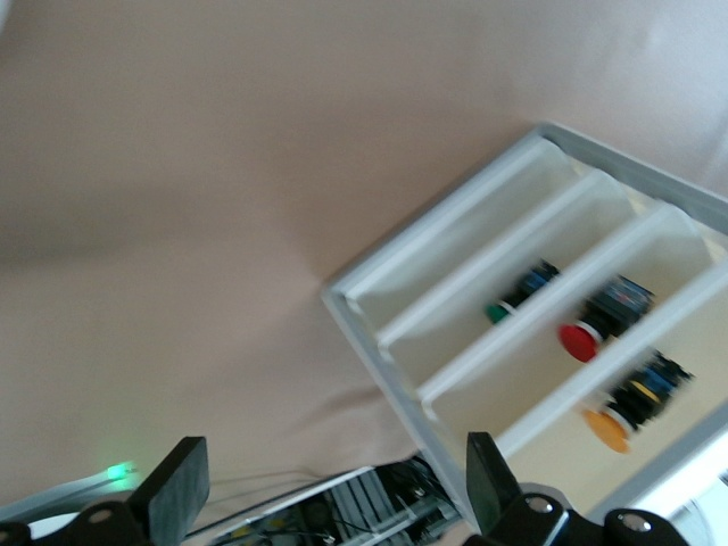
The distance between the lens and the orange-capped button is 343 millimetres.
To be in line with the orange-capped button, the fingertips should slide 198 millimetres to the right.
